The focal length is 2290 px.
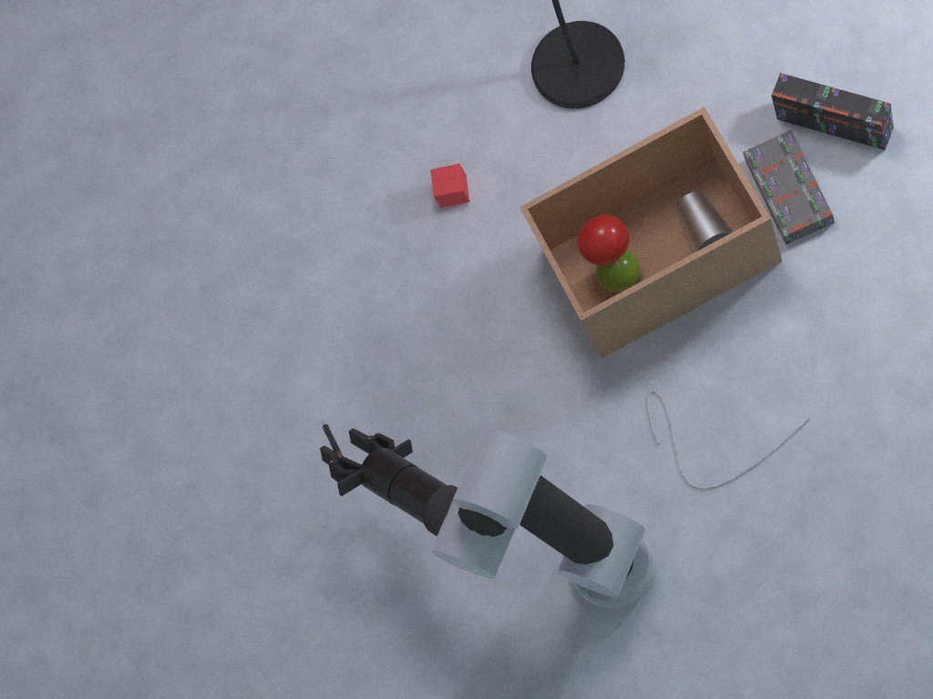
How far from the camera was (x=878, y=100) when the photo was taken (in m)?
3.297

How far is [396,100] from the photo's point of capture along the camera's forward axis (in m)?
3.574

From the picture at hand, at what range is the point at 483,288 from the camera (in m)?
3.439

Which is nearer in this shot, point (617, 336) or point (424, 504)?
point (424, 504)

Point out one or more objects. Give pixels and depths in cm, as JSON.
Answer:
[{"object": "box", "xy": [788, 187], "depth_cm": 334.6}]

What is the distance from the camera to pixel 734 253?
3241 mm

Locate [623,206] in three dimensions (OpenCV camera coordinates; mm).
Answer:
(234, -214, 3412)

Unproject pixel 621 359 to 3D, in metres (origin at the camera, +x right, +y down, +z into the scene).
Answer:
(0.228, 0.015, 3.354)

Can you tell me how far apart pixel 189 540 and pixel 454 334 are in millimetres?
500

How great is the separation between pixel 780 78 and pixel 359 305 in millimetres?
715

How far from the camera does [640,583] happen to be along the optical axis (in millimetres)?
3205

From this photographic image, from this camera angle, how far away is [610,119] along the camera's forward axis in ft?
11.420

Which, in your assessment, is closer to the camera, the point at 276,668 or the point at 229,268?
the point at 276,668

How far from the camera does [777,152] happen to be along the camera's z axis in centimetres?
336.7

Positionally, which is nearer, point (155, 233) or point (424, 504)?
point (424, 504)

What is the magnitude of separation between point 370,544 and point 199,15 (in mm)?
945

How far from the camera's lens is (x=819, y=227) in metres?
3.340

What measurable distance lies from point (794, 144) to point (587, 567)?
0.722 metres
